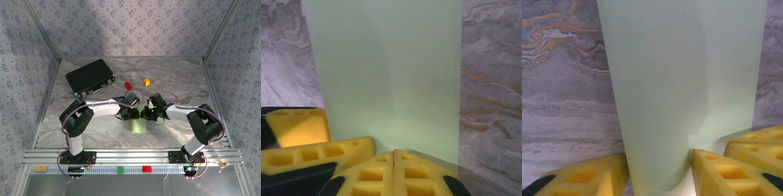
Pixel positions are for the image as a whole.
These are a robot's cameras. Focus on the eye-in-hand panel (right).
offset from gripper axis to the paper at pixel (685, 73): right: 14 mm, up: 48 mm
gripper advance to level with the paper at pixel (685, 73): 9 mm
